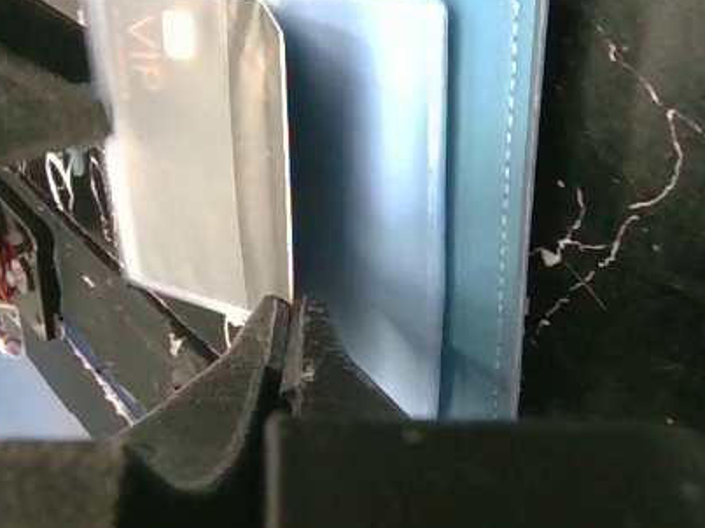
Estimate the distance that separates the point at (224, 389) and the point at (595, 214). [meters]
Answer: 0.073 m
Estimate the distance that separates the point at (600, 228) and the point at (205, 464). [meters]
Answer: 0.089 m
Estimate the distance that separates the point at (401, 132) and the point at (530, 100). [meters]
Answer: 0.035 m
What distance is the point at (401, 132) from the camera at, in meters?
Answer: 0.157 m
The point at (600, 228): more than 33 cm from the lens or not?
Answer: no
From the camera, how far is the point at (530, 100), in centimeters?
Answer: 12.8 cm
